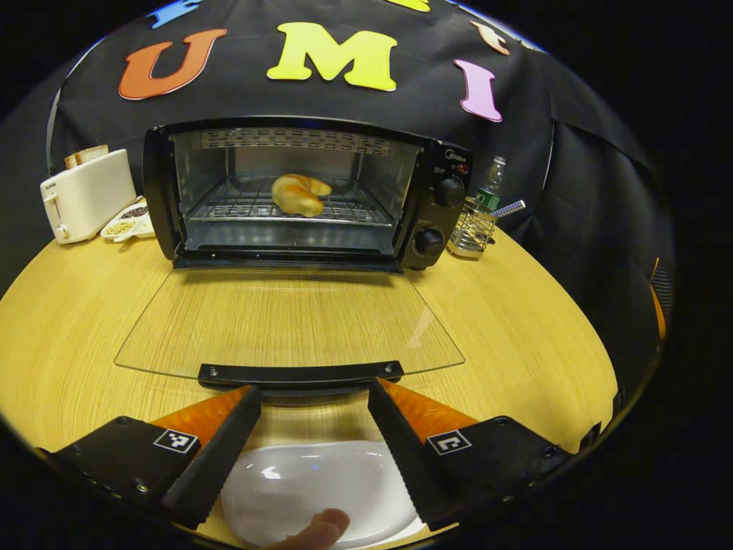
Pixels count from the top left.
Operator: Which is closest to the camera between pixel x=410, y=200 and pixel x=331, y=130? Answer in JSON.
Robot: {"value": "pixel x=331, y=130"}
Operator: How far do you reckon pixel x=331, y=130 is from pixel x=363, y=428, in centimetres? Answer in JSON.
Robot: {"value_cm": 26.7}
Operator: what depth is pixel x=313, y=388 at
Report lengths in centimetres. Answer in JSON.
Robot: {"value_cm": 14.5}
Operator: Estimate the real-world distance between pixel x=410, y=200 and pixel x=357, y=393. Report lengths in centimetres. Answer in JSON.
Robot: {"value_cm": 20.6}
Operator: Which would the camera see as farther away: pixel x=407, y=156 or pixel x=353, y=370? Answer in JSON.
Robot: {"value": "pixel x=407, y=156"}
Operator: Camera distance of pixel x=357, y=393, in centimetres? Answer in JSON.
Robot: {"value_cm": 15.3}
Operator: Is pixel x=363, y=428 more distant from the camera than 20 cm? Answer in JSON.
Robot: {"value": false}
